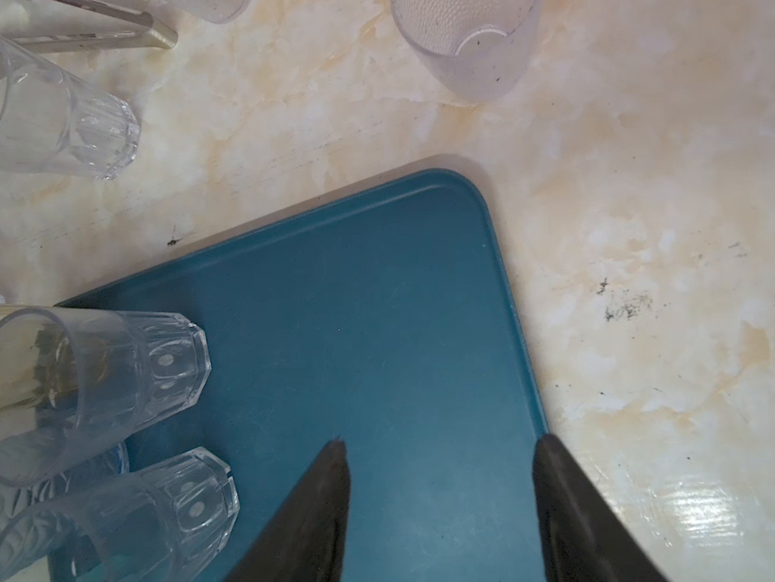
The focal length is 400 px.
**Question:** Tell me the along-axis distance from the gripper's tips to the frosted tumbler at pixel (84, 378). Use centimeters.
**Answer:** Roughly 9.1 centimeters.

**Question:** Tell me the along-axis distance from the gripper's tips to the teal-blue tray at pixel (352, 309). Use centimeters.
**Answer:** Roughly 15.6 centimeters.

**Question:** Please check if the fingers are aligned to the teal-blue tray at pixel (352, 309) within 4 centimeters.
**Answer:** Nope.

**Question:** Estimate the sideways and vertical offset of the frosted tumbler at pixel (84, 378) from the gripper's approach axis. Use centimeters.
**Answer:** Move the gripper 18.9 centimeters left and 6.7 centimeters down.

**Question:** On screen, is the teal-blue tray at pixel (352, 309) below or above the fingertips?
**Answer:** The teal-blue tray at pixel (352, 309) appears above the fingertips in the image.

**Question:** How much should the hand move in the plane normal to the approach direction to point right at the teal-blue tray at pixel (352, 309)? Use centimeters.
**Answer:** The in-plane displacement from the gripper axis to the teal-blue tray at pixel (352, 309) amounts to 6.3 centimeters left and 7.2 centimeters down.

